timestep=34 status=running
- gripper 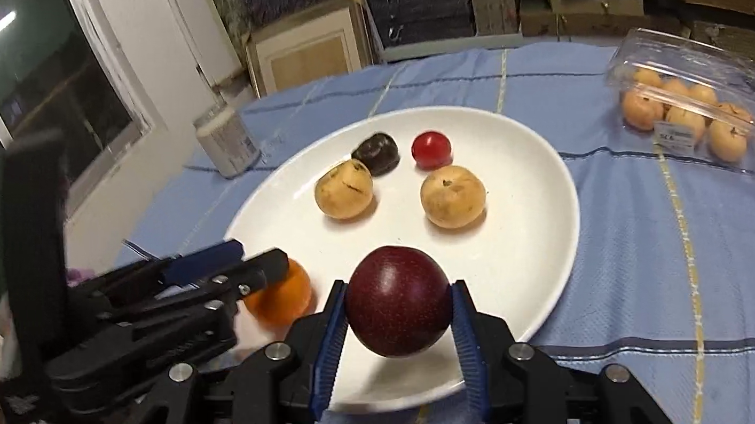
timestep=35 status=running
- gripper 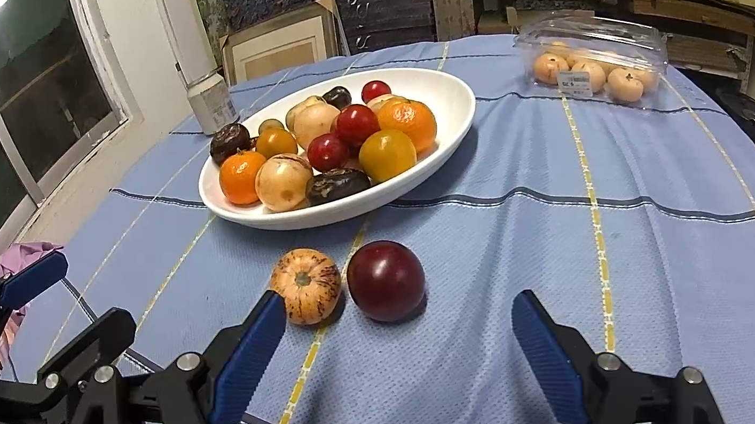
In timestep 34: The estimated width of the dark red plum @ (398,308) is 1.4 in.
